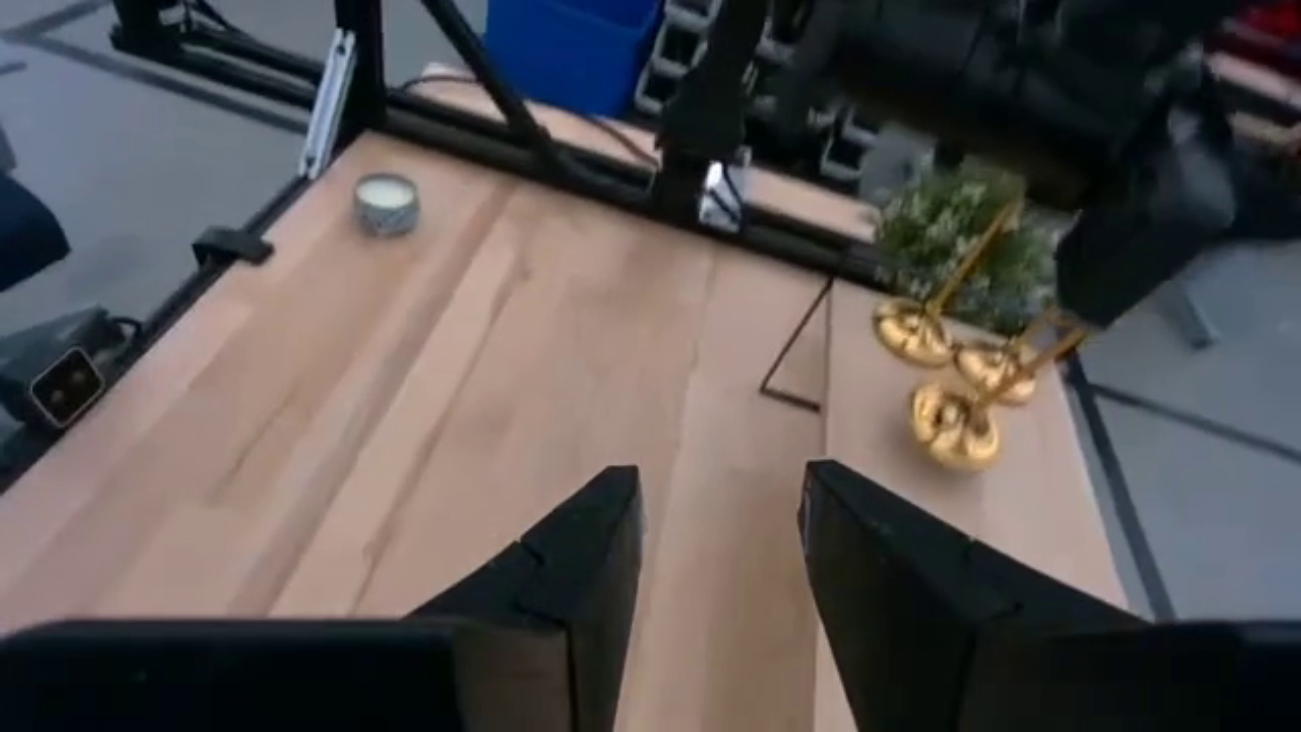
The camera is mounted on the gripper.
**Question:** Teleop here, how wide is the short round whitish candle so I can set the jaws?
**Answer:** 5.8 centimetres

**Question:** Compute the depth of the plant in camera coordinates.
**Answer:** Estimated at 59.9 centimetres.

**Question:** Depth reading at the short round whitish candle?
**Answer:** The short round whitish candle sits about 63.5 centimetres away.

